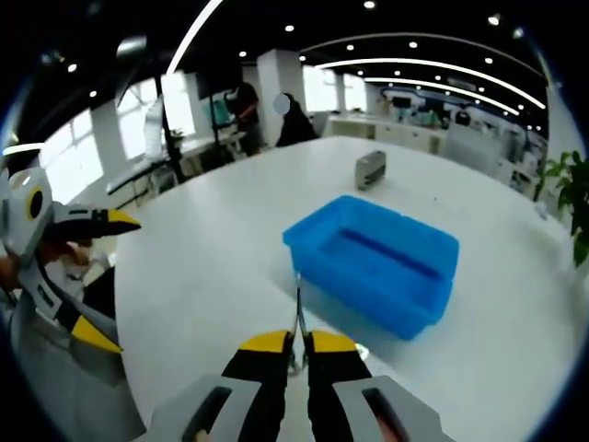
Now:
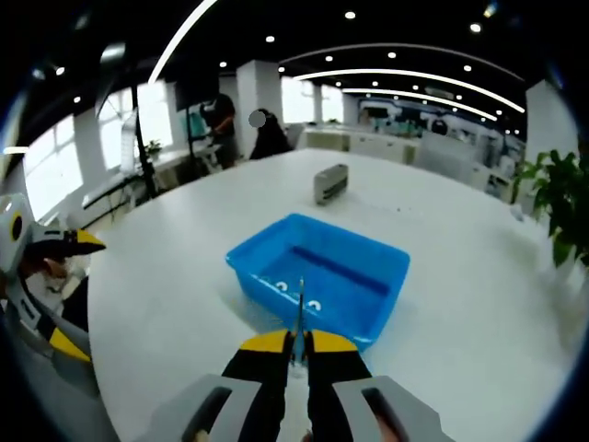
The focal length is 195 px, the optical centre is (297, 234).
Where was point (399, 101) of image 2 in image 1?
[422, 91]
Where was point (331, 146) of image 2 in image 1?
[357, 135]
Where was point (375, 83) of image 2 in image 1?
[397, 72]
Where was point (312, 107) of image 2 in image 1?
[335, 95]
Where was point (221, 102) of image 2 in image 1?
[243, 91]
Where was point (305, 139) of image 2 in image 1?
[330, 127]
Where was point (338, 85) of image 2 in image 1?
[360, 74]
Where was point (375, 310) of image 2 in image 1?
[428, 294]
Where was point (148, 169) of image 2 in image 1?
[175, 155]
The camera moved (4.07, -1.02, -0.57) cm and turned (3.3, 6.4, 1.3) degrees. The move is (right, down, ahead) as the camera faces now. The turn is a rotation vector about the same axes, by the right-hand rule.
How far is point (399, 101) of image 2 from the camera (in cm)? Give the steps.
Match in image 1: (422, 91)
Lens distortion: too large to triangulate
Depth ≈ 366.5 cm
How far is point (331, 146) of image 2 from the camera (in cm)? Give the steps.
Match in image 1: (357, 135)
Lens distortion: too large to triangulate
Depth ≈ 313.9 cm
